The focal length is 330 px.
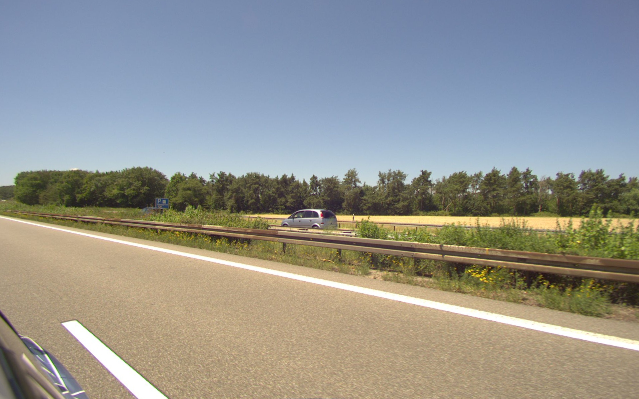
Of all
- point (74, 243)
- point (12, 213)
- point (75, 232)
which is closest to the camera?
point (74, 243)

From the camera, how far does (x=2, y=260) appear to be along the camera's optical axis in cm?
880

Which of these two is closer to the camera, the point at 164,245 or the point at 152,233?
the point at 164,245

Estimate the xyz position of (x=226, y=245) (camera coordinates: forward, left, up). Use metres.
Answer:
(11.64, 3.08, -1.60)

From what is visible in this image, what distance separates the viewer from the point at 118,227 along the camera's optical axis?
18.4 m

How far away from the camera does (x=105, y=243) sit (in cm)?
1252

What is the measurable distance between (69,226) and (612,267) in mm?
26448

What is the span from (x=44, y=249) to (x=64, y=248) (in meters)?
0.73

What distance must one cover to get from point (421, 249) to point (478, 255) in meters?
1.01

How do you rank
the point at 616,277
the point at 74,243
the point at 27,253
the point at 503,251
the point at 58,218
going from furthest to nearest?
the point at 58,218
the point at 74,243
the point at 27,253
the point at 503,251
the point at 616,277

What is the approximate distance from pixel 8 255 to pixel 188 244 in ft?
16.1

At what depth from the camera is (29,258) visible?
8.97 meters

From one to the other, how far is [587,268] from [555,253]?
0.42 metres

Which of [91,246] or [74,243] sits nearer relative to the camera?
[91,246]

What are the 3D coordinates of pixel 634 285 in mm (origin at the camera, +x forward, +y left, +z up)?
(4601, -4437, -1178)

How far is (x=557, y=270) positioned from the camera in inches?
199

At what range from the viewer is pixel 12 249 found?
35.6ft

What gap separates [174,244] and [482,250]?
33.8ft

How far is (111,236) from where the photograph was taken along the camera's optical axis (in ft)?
50.3

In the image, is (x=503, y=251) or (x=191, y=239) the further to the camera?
(x=191, y=239)

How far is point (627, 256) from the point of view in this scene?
15.5 feet

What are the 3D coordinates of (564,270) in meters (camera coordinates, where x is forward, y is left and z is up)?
(4.97, -3.75, -1.05)

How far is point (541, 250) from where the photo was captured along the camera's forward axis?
17.2 ft
